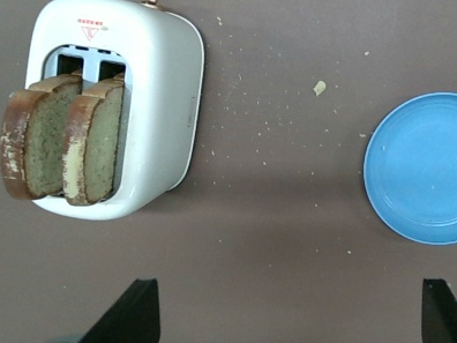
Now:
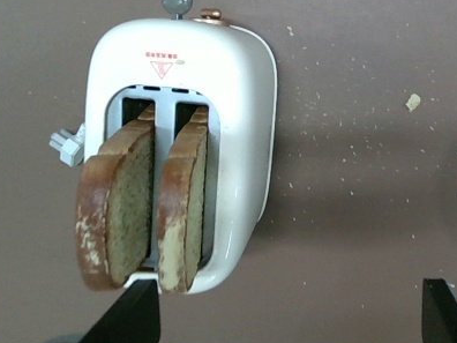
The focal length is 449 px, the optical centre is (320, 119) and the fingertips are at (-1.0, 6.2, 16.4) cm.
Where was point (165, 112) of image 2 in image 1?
[91, 68]
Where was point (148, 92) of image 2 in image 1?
[79, 51]
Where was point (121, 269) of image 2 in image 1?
[38, 184]
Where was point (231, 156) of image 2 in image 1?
[141, 106]
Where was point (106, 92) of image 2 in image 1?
[45, 49]
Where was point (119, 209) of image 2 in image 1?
[39, 134]
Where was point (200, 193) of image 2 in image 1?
[112, 133]
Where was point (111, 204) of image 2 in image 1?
[31, 126]
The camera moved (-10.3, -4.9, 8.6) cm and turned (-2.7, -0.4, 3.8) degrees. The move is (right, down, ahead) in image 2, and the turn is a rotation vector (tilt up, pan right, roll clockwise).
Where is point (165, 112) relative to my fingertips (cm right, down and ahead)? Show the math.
Match in image 1: (91, 68)
Lens distortion: small
With the camera's turn undone = (91, 68) rotated by (2.7, 0.4, -3.8) degrees = (90, 62)
Shift in x = 90 - 165 = -75 px
Pixels from centre = 90 - 320 = -230 px
Depth = (focal length × move right - pixels from centre × move ahead) / shift = (449 × (-10.3) - (-230) × 8.6) / (-75) = (-4624.7 - (-1978)) / (-75) = -2646.7 / (-75) = 35.3 cm
Right of the camera = (x - centre x) × depth / focal length = (165 - 320) × 35.3 / 449 = -12.2 cm
Down from the camera = (y - centre y) × depth / focal length = (112 - 119) × 35.3 / 449 = -0.6 cm
From the fingertips = (right, down, depth) - fingertips = (-12.2, -0.6, 35.3) - (-1.0, 6.2, 16.4) = (-11.2, -6.8, 18.9) cm
Is that point where the fingertips would close? no
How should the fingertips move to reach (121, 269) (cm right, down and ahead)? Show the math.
Match in image 1: (38, 184)
Lens distortion: small
With the camera's turn undone = (38, 184) rotated by (2.7, 0.4, -3.8) degrees = (48, 181)
Shift in y = 181 - 269 = -88 px
Pixels from centre = 181 - 119 = 62 px
Depth = (focal length × move down - pixels from centre × move ahead) / shift = (449 × (-4.9) - 62 × 8.6) / (-88) = (-2200.1 - 533.2) / (-88) = -2733.3 / (-88) = 31.1 cm
Right of the camera ≈ -13.8 cm
Down from the camera ≈ 10.5 cm
From the fingertips = (right, down, depth) - fingertips = (-13.8, 10.5, 31.1) - (-1.0, 6.2, 16.4) = (-12.8, 4.3, 14.7) cm
Is that point where the fingertips would close? no
